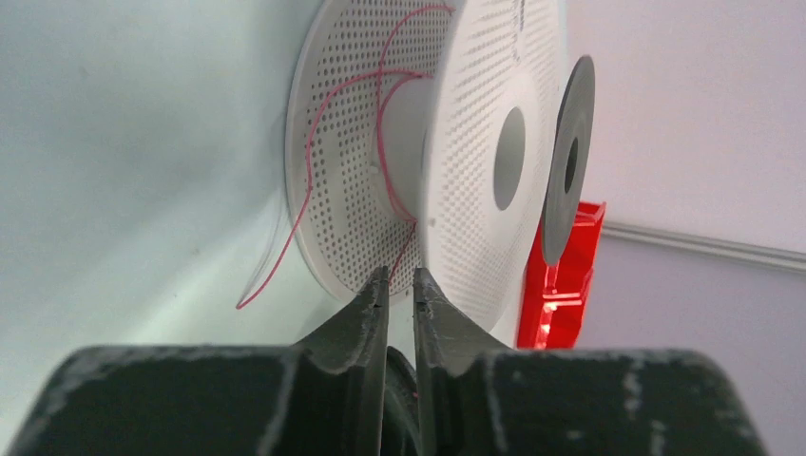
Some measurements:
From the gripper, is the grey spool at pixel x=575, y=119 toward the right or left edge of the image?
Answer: right
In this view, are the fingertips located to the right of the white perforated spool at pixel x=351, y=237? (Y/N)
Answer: Y
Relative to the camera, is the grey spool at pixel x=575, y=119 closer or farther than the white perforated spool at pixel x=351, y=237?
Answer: farther
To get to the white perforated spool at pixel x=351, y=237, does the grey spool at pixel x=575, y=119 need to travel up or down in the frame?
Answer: down
